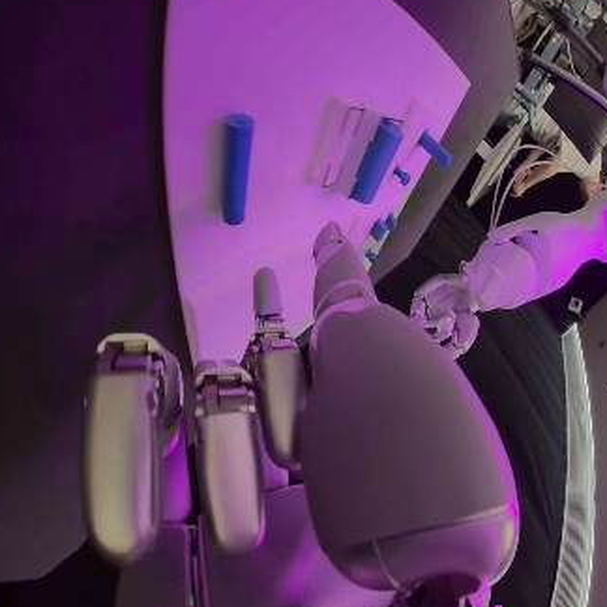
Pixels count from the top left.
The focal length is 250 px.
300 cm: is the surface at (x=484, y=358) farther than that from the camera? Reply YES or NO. NO.
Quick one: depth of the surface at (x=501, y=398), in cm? Close to 112.6 cm.
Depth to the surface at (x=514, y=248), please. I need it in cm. Its depth is about 29.6 cm.
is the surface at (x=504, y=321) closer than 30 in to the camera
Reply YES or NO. NO.
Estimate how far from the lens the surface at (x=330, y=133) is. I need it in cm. Maybe 16.2 cm.
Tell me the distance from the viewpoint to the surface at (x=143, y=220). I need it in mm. The camera is 114 mm from the surface at (x=143, y=220).
